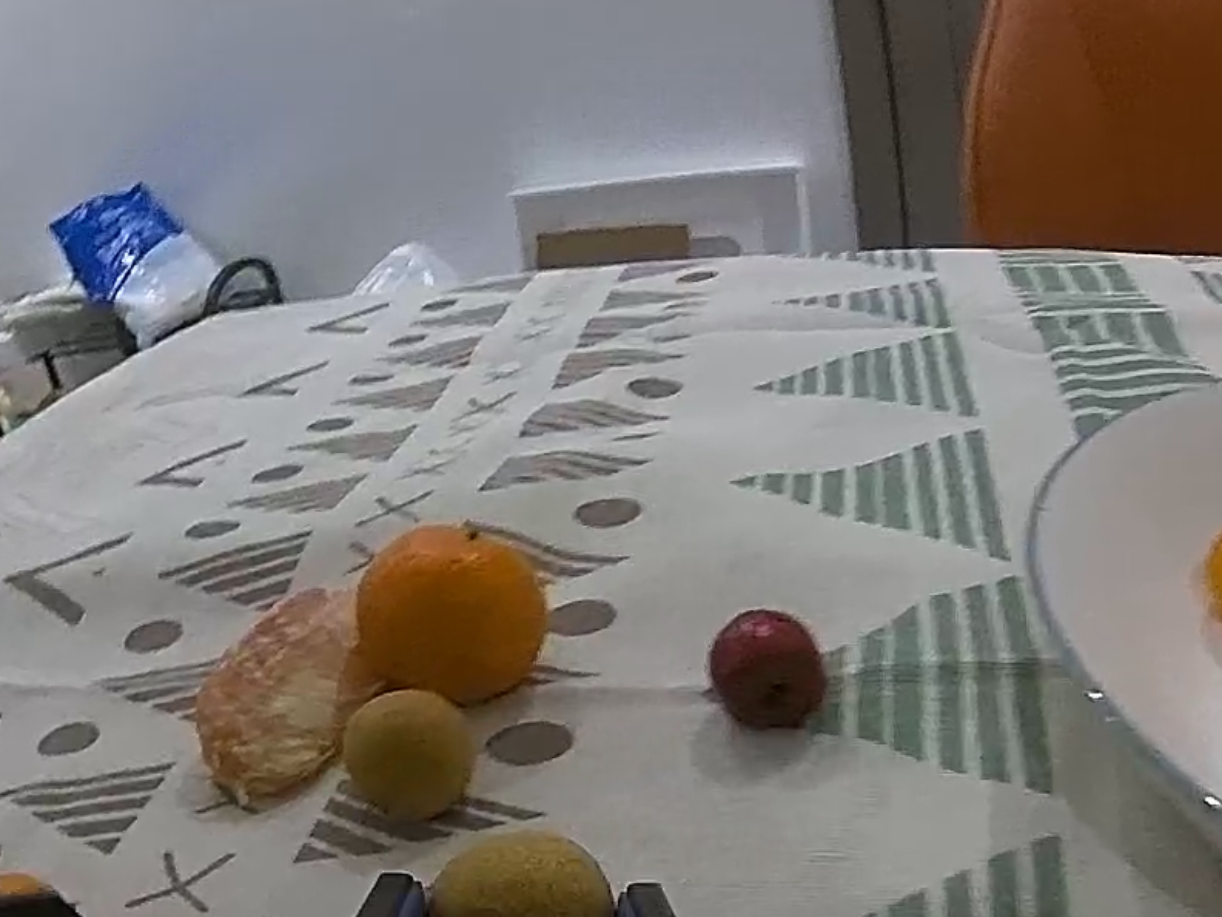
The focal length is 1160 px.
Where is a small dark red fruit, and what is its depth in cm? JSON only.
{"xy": [765, 658], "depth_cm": 22.5}
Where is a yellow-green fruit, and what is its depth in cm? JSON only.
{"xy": [515, 908], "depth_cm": 13.0}
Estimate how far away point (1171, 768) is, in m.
0.145
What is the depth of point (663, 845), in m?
0.210
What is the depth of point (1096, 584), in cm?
20.0
